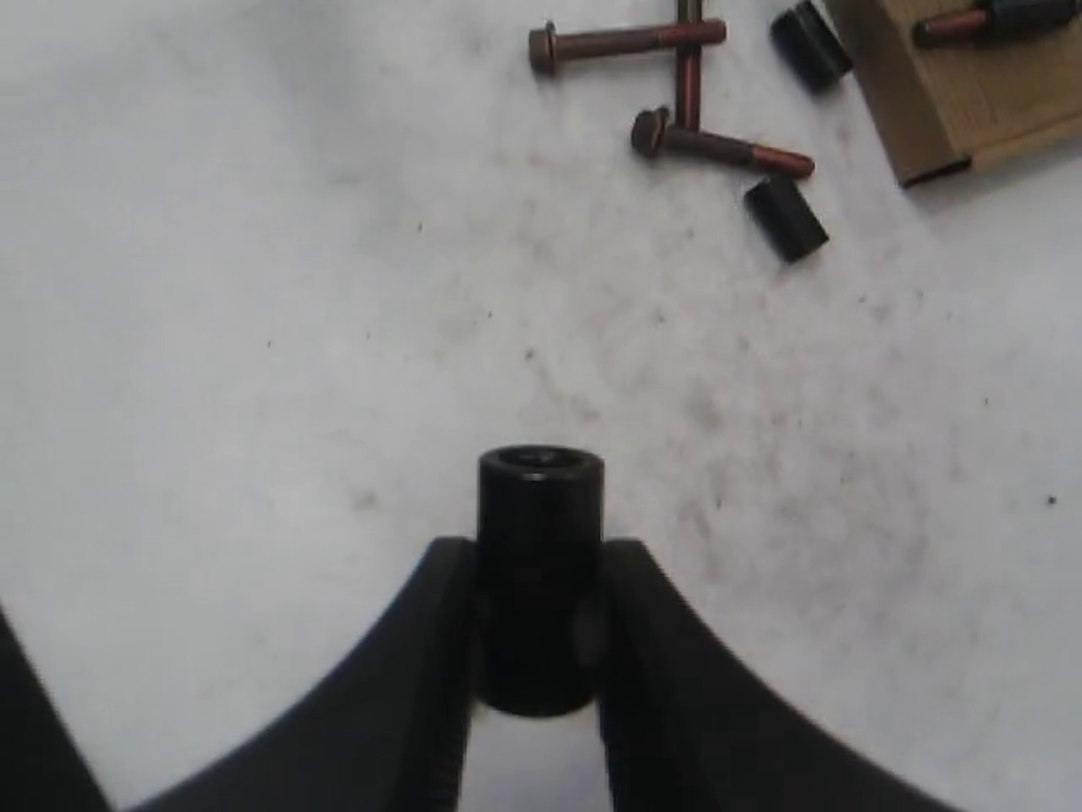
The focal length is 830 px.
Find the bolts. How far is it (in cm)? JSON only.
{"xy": [719, 151], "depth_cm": 33.5}
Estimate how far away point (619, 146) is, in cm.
33.9
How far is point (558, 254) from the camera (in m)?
0.332
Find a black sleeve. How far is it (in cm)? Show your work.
Position in the image: (538, 491)
Endpoints: (538, 716), (540, 445)
Apparent span = √((540 - 538)² + (716 - 445)²) = 271 px
Real span ≈ 3.6 cm
Distance = focal length · real span / apparent span = 830 · 3.6 / 271 = 11.0 cm
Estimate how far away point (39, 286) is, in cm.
29.6
